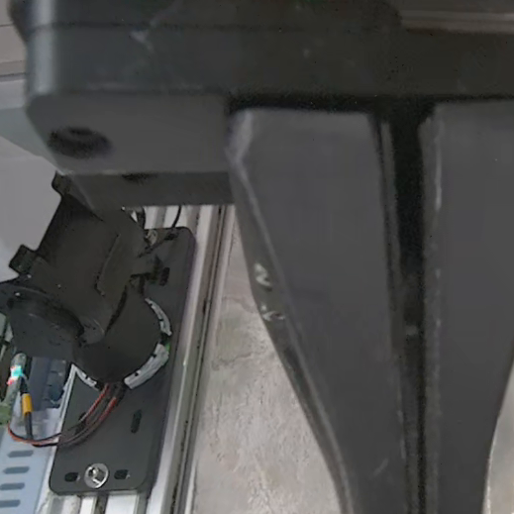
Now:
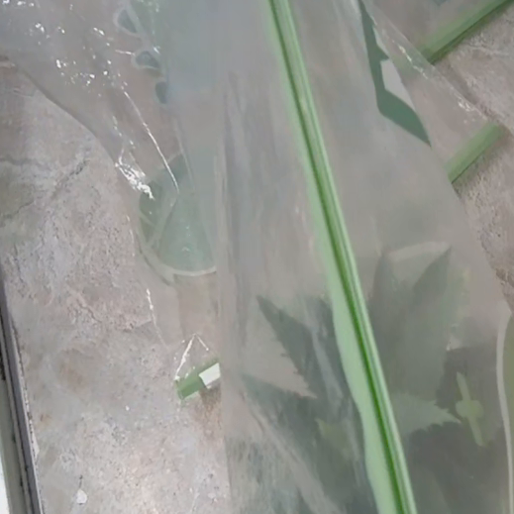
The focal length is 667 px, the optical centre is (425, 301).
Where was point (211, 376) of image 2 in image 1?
out of view
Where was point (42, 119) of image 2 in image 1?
hidden
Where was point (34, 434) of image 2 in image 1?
out of view
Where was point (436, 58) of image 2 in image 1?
out of view
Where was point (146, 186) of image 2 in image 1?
hidden
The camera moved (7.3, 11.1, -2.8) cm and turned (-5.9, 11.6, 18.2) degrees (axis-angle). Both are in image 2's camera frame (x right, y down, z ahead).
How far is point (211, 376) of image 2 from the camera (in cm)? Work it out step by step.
Same point in image 1: out of view, so can't triangulate
Estimated depth ~ 42.5 cm
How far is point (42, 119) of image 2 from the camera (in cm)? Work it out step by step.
Same point in image 1: hidden, so can't triangulate
Estimated depth ~ 52.0 cm
